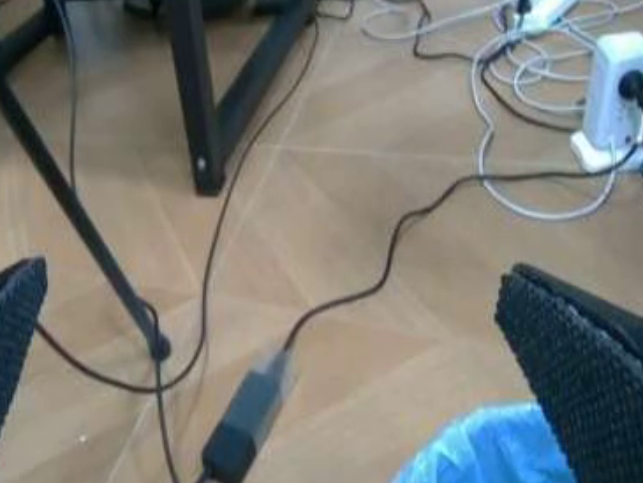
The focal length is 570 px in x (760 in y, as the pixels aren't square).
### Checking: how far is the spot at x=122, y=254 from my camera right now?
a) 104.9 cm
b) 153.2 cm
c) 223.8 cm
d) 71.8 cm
a

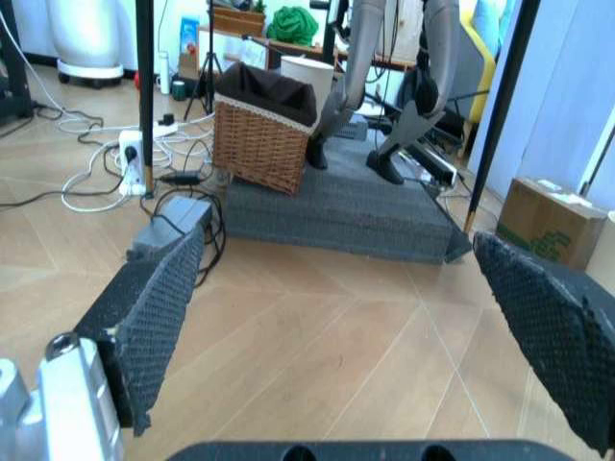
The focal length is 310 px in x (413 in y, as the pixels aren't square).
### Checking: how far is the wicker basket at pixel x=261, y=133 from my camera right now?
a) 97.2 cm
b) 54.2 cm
a

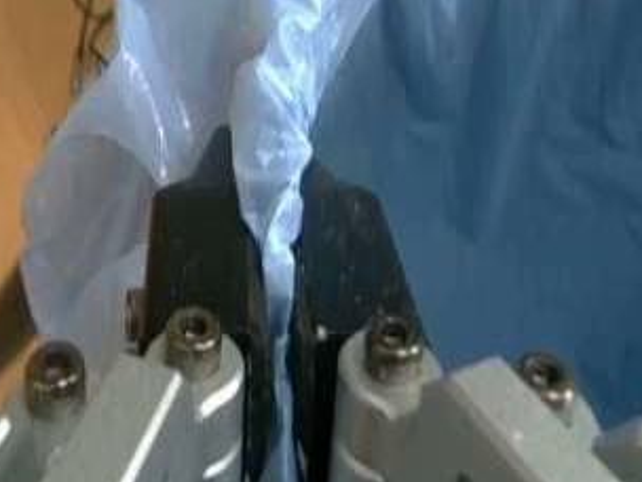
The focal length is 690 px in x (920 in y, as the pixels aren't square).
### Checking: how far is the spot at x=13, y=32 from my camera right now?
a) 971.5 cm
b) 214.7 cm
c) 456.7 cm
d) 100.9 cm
d

